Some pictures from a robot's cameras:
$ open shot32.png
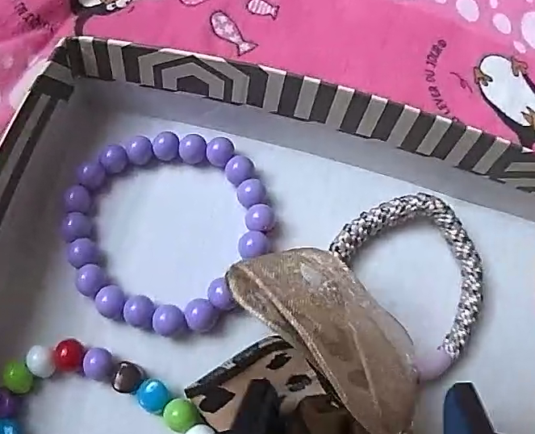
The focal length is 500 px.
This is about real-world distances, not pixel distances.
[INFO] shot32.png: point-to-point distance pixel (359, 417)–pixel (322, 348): 2 cm
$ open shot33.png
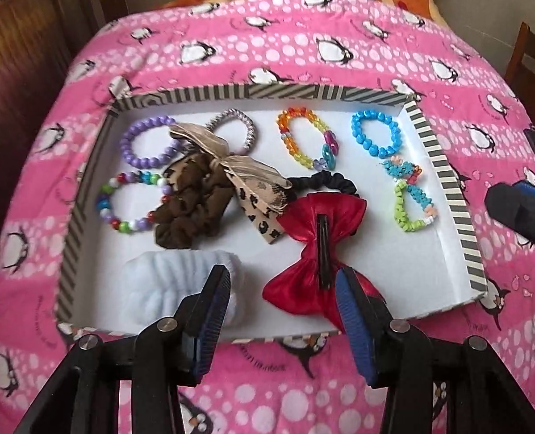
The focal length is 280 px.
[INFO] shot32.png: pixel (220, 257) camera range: 15 cm
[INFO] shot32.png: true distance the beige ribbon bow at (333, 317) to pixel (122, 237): 7 cm
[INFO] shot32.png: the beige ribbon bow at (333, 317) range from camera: 11 cm
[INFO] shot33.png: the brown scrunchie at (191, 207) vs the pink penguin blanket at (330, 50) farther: the pink penguin blanket
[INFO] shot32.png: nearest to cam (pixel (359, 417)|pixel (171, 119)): pixel (359, 417)
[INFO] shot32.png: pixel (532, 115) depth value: 20 cm
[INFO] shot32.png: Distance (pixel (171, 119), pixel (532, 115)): 15 cm
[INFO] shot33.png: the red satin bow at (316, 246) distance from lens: 18 cm
